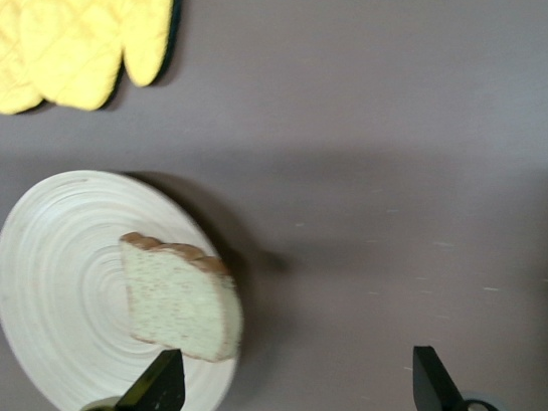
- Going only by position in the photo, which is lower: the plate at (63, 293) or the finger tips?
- the finger tips
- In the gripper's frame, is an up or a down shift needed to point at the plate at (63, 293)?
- down
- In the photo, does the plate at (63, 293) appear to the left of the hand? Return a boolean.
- true
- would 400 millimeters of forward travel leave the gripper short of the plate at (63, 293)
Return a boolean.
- false
